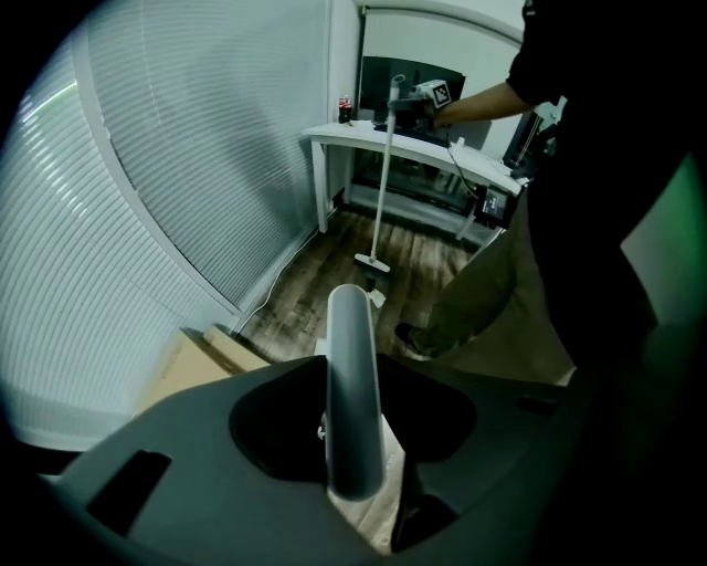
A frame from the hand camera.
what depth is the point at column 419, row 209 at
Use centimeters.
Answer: Roughly 147.2 cm.
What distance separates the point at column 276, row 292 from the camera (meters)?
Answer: Somewhere near 0.958 m.
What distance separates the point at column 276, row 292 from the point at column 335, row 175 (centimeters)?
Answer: The distance is about 102.7 cm.
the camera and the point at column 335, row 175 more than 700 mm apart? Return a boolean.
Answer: true
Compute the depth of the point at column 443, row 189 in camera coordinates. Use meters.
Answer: I'd say 1.736 m.
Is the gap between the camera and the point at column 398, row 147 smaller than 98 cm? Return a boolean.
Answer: true
